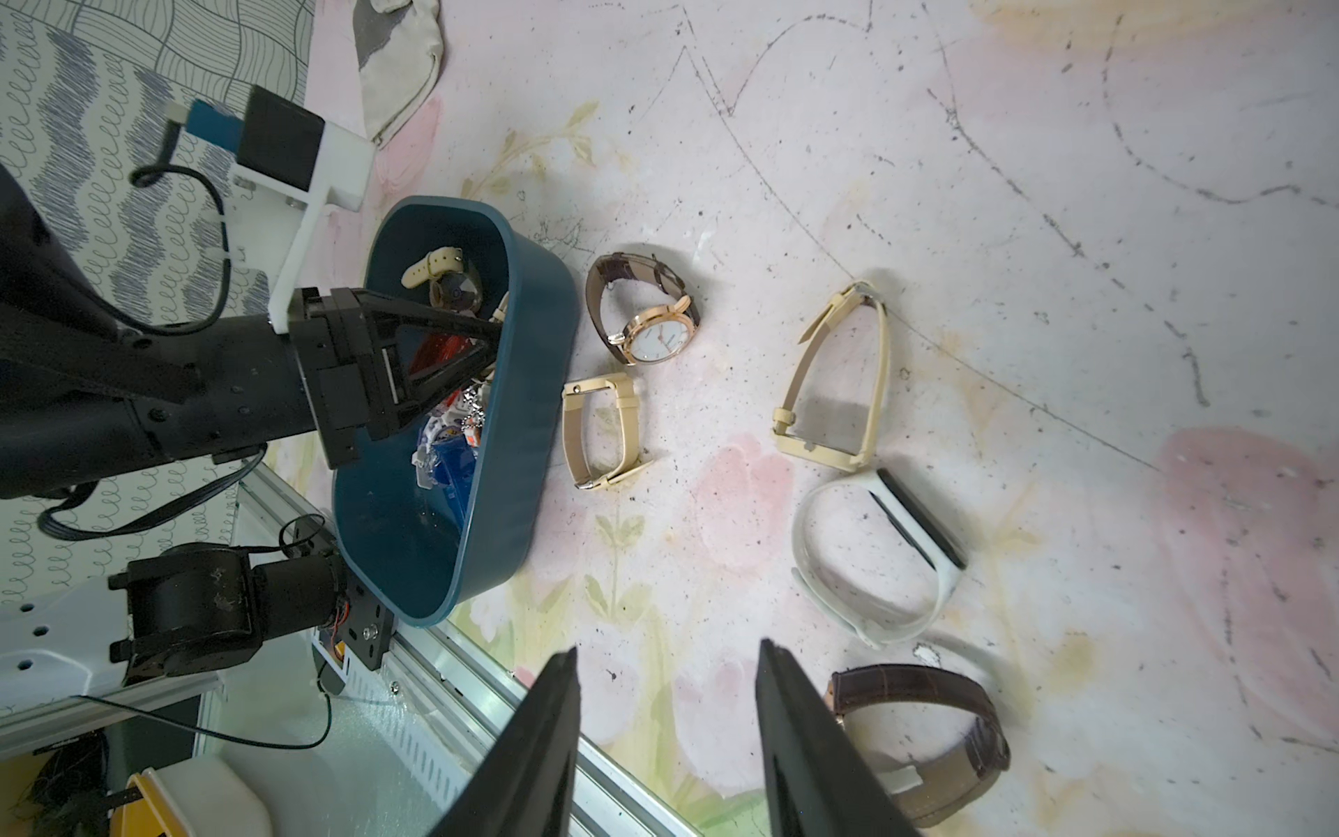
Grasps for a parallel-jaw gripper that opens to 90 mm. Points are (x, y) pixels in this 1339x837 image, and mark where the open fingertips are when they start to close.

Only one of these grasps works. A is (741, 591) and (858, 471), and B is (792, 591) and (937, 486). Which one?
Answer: B

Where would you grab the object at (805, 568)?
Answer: [[799, 612], [952, 490]]

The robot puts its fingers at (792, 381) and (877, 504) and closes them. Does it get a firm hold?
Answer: No

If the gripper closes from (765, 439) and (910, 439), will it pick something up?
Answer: Yes

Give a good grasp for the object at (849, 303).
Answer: [[778, 364], [917, 384]]

